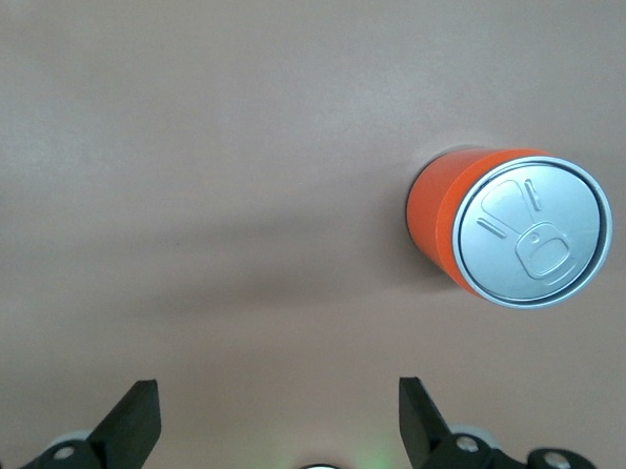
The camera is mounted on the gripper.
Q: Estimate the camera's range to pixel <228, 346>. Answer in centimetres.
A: Roughly 67.9 cm.
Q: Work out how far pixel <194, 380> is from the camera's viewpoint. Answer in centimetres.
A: Roughly 69.3 cm.
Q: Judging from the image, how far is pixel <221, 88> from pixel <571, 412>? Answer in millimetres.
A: Roughly 773 mm.
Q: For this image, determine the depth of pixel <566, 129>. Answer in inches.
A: Roughly 23.5 in.
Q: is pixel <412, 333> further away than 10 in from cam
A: Yes.
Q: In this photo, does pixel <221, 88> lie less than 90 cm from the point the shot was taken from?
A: Yes.
